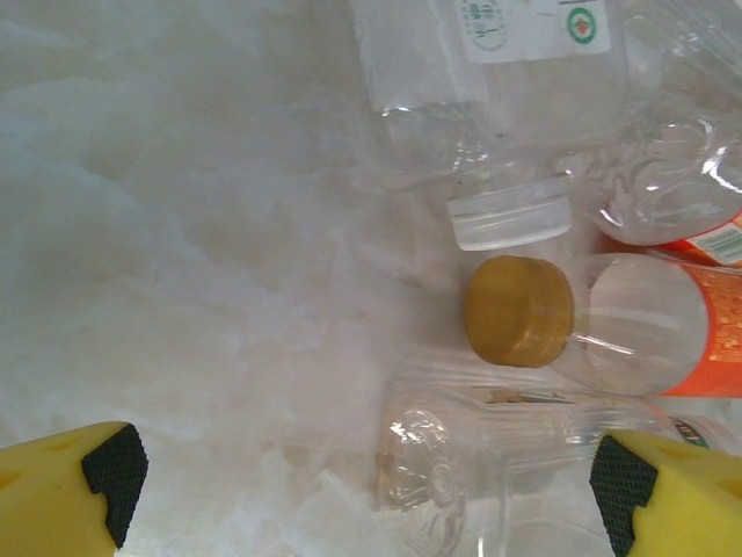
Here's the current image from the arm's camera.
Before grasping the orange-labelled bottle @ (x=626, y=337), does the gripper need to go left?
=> no
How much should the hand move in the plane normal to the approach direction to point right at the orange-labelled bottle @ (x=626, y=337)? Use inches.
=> right 4.2 inches; down 1.1 inches
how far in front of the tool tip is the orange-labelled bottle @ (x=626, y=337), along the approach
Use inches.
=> 3.4 inches
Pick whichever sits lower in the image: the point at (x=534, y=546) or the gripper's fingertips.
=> the point at (x=534, y=546)
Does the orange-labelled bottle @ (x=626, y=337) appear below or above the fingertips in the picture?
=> above
